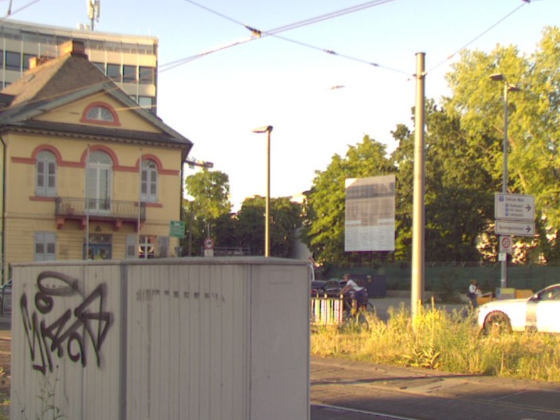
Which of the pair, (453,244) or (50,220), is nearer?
(50,220)

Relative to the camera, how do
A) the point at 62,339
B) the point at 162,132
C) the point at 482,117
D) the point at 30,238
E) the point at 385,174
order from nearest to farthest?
the point at 62,339 → the point at 30,238 → the point at 162,132 → the point at 482,117 → the point at 385,174

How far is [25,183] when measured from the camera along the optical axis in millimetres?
36565

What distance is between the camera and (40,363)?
11.4 metres

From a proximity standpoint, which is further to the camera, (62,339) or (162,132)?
(162,132)

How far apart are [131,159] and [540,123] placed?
3158cm

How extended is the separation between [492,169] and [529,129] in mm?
9004

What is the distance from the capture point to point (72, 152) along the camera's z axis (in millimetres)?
37813

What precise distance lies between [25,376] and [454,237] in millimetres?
54552

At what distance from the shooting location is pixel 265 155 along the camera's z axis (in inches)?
635

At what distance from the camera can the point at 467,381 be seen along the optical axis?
33.4 ft

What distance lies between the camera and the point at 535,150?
183 feet

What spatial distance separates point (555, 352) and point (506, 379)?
3691 mm

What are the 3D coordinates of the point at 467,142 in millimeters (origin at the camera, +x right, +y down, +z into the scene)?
(16652, -5768, 64338)

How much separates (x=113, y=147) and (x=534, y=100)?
1329 inches

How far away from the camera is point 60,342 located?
48.9 feet

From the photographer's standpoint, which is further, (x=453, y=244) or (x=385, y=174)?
(x=385, y=174)

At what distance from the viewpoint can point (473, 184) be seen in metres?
62.9

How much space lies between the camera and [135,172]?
39.4 meters

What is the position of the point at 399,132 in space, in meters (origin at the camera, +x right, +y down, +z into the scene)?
(11.13, -7.07, 67.66)

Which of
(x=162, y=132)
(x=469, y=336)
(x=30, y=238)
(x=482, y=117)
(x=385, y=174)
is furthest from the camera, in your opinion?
(x=385, y=174)

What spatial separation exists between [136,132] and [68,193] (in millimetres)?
5117

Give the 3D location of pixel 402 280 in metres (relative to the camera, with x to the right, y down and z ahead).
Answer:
(9.37, 5.32, 54.82)
